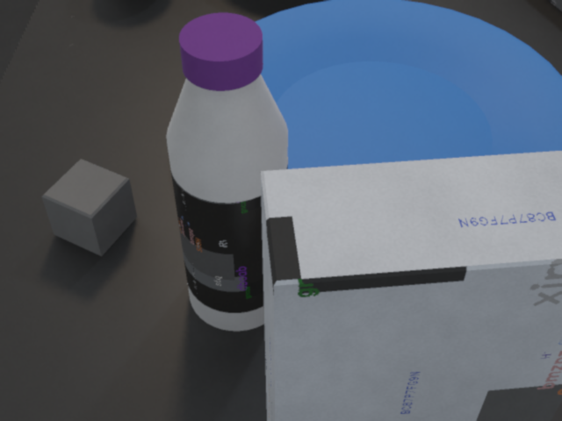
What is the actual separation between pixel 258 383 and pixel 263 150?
11.8 centimetres

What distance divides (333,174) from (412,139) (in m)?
0.265

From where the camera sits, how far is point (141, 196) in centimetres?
43.1

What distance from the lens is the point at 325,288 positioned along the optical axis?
0.598ft

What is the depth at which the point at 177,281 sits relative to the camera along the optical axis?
0.391 meters

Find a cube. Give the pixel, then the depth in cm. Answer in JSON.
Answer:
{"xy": [90, 206], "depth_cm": 38.3}

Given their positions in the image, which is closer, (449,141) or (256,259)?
(256,259)

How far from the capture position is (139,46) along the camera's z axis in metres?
0.527

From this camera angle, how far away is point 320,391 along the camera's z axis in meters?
0.218

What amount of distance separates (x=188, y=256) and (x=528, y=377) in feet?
0.552

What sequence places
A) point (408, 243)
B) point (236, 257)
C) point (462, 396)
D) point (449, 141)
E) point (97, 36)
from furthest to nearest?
1. point (97, 36)
2. point (449, 141)
3. point (236, 257)
4. point (462, 396)
5. point (408, 243)

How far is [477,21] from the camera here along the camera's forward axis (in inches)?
20.17

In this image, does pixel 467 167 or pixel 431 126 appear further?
pixel 431 126

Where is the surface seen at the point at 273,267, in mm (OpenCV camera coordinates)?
(-2, 14, 183)

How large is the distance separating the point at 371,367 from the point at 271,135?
0.114m

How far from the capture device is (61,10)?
1.828 ft

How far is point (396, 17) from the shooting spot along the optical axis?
1.717ft

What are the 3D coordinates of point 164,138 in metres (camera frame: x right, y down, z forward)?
(-0.071, -0.044, 0.464)
